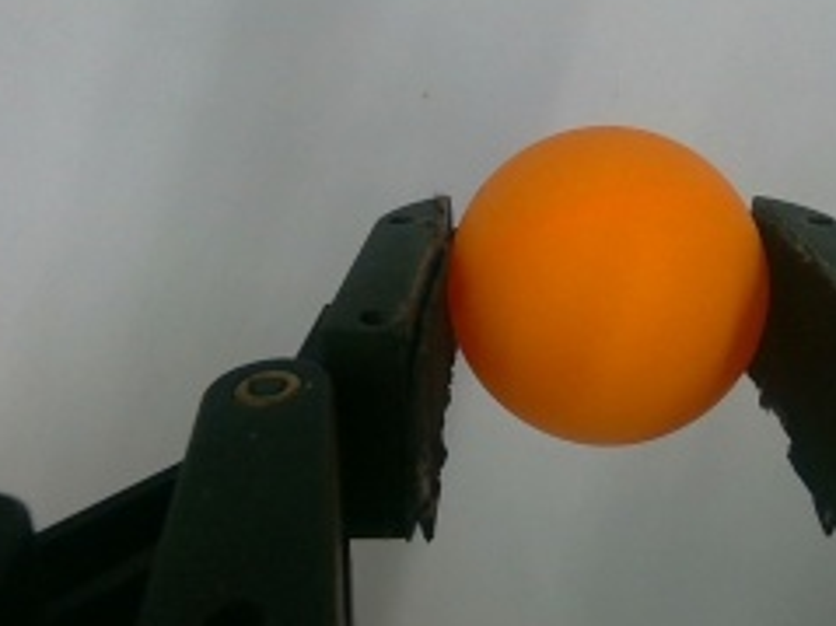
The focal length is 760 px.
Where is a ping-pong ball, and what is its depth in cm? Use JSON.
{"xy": [610, 260], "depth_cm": 7.6}
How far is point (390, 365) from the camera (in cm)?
6.8
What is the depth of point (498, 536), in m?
0.231
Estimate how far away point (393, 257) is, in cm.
8.4
